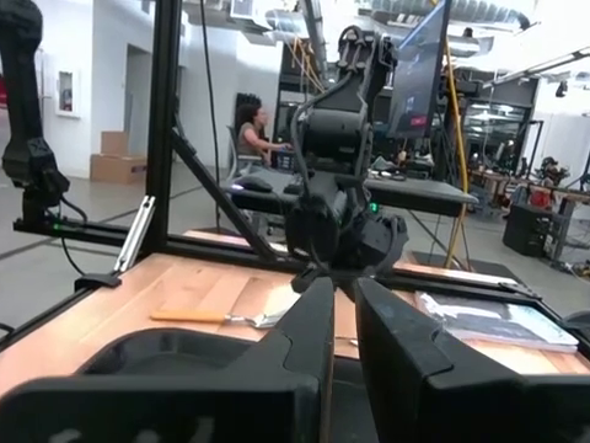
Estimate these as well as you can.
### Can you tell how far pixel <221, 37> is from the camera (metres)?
~4.831 m

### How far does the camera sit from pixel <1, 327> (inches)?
~17.1 in

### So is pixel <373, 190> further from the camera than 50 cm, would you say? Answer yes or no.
yes

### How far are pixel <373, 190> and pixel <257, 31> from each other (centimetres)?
~431.2 cm

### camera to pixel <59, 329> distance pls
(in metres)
~0.465 m

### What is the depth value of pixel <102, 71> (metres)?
~4.890 m

